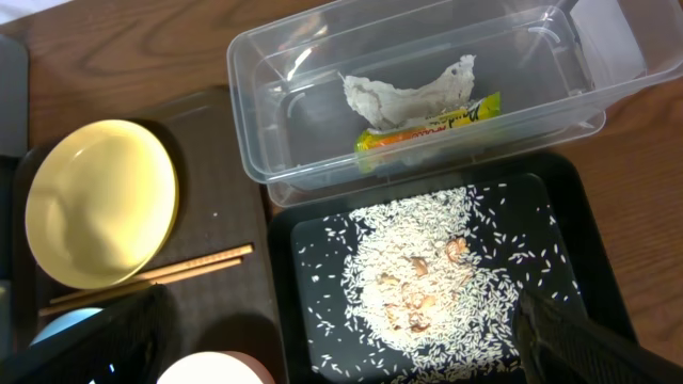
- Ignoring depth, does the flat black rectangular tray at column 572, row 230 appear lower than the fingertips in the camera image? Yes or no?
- No.
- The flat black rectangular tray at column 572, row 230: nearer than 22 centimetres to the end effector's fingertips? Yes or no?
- no
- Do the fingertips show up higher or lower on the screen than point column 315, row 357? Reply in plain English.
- In the picture, the fingertips appear higher than point column 315, row 357.
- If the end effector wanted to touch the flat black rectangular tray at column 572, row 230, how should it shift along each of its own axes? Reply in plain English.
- It's 20 centimetres to the right, 8 centimetres down and 18 centimetres forward in the gripper's frame.
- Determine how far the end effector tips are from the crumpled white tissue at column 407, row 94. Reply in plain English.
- It measures 28 centimetres.
